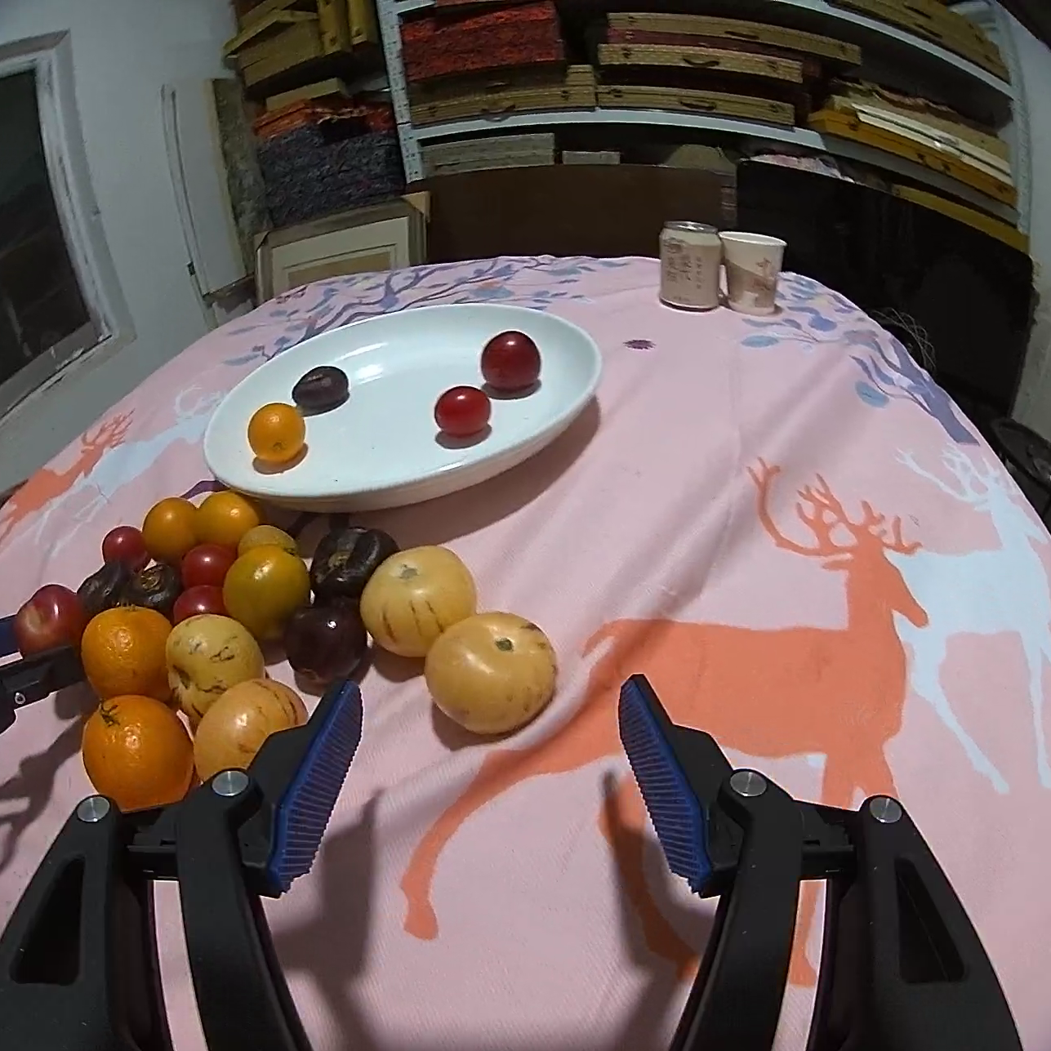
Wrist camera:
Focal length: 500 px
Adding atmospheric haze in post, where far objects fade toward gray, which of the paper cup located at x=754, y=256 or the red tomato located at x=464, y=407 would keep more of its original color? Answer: the red tomato
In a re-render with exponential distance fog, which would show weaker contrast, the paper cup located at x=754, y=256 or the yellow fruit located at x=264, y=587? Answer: the paper cup
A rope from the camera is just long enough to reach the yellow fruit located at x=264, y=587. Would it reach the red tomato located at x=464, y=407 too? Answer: no
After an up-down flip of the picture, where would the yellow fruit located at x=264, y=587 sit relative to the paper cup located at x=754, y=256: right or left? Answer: left
